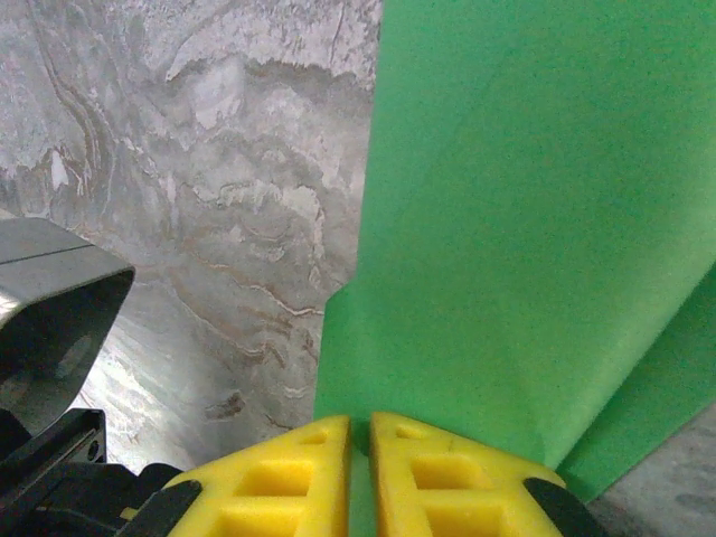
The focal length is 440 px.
Which is the far one, the paper @ (x=526, y=224) or the surface at (x=256, y=346)? Answer in JSON.
Answer:
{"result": "surface at (x=256, y=346)"}
Which is the far one, the surface at (x=554, y=357) or the surface at (x=46, y=172)? Answer in JSON.
Answer:
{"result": "surface at (x=46, y=172)"}
Which is the far one, the surface at (x=410, y=345) or the surface at (x=685, y=393)? Answer in JSON.
Answer:
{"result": "surface at (x=410, y=345)"}
how far away is the surface at (x=554, y=357) from the paper @ (x=526, y=224)
Use centimeters. Answer in JSON.
Answer:
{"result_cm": 2.0}
What's the distance to the surface at (x=490, y=421) from the camera position (centimeters)? Answer in JSON.
Answer:
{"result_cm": 7.4}
what's the real distance the surface at (x=256, y=346) to the surface at (x=685, y=393)
Use centimeters. Answer in JSON.
Answer:
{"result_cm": 9.6}
How far is the surface at (x=490, y=421) away from the surface at (x=593, y=470) (centimeters)? Answer in JSON.
Answer:
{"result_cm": 1.6}
How far does the camera sit from the surface at (x=593, y=470) (centimeters)? Answer in JSON.
Answer:
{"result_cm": 6.5}
